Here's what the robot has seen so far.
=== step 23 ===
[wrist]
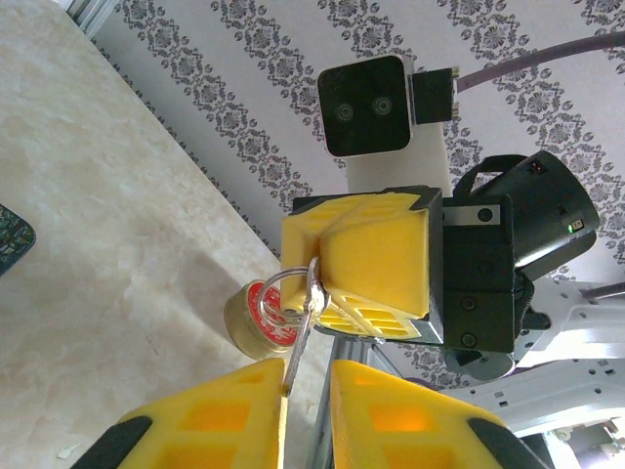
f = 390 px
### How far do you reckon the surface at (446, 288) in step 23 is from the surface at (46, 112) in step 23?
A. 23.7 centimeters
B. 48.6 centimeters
B

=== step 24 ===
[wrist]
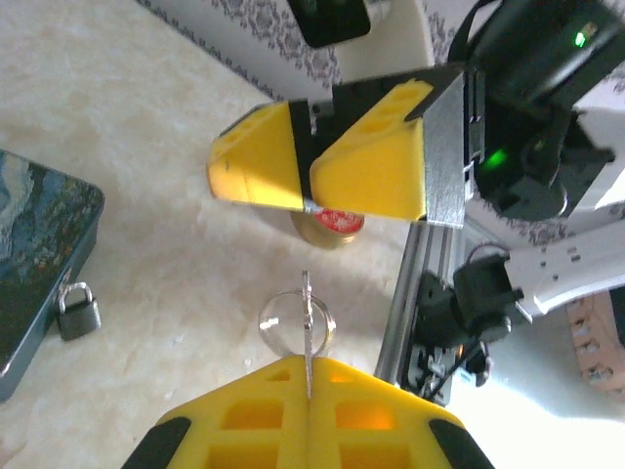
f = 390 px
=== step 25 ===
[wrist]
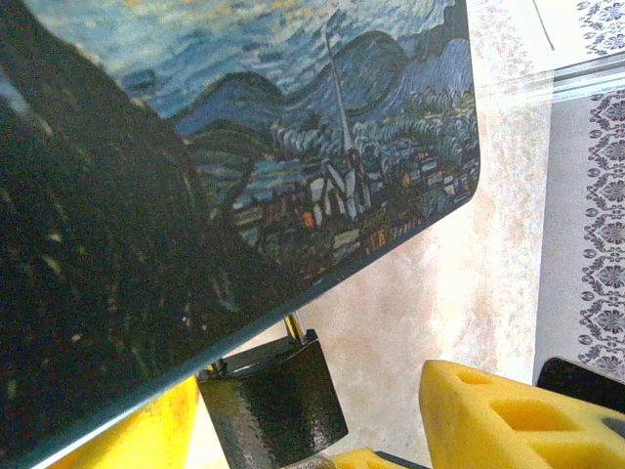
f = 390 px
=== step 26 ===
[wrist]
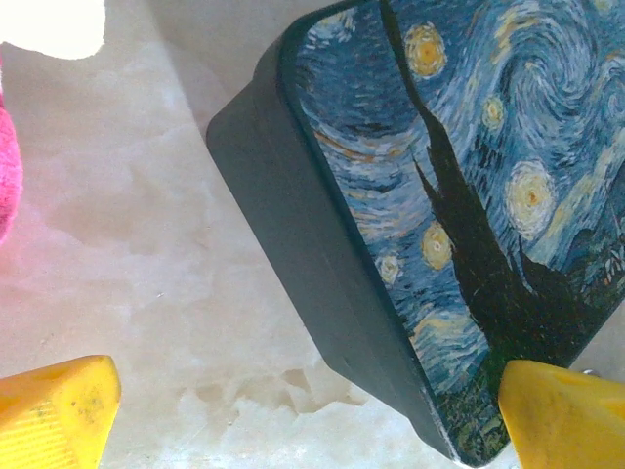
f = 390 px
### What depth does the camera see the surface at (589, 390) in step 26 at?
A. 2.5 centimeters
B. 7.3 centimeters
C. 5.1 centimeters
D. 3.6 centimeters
B

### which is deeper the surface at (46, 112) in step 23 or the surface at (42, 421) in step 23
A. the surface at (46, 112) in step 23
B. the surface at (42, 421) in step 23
A

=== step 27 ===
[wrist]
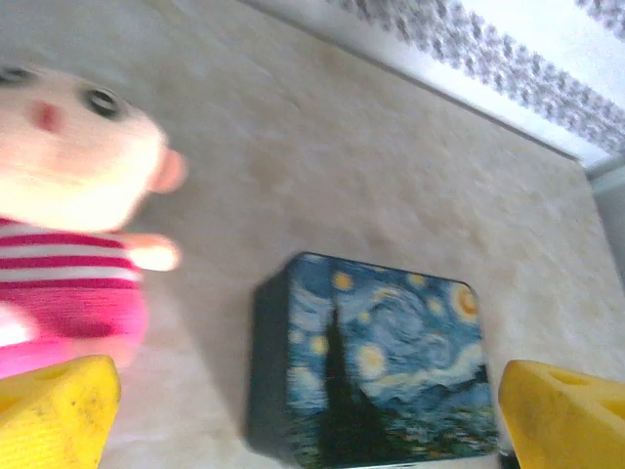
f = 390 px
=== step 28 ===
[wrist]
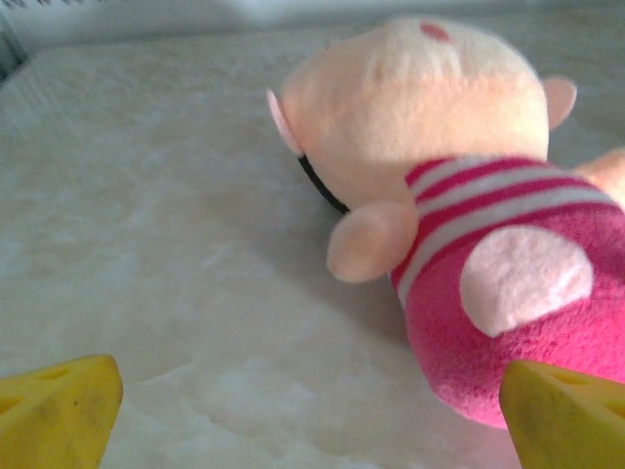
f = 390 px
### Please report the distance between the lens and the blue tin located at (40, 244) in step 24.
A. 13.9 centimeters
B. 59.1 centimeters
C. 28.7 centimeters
C

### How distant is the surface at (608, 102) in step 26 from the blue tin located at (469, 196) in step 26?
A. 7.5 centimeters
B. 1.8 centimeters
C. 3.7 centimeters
A

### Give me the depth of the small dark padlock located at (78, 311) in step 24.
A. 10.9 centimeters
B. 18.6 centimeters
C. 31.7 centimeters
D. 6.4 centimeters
C

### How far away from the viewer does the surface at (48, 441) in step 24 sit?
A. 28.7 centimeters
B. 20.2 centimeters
A

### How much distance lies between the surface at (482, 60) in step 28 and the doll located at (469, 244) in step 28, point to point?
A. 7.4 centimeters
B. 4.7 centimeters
A

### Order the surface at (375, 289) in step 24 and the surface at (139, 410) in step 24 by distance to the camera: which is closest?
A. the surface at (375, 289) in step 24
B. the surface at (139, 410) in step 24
B

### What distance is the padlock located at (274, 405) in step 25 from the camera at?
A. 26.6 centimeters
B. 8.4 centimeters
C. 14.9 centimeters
B

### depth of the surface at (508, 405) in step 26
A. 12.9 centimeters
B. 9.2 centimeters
B

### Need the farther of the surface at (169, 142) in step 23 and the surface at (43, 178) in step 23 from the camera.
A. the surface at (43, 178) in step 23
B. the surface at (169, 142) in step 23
B

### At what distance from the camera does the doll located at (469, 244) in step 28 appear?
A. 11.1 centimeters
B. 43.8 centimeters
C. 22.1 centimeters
A

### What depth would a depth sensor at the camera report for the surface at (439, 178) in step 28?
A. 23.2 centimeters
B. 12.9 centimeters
B

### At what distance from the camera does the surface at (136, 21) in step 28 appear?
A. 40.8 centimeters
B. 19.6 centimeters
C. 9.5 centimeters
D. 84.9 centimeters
A

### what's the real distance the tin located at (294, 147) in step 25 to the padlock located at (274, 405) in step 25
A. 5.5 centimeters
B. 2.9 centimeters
A

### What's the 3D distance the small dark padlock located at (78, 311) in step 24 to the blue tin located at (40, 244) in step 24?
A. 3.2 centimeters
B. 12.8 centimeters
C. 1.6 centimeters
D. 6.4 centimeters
D

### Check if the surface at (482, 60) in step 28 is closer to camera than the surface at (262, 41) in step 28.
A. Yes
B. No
A

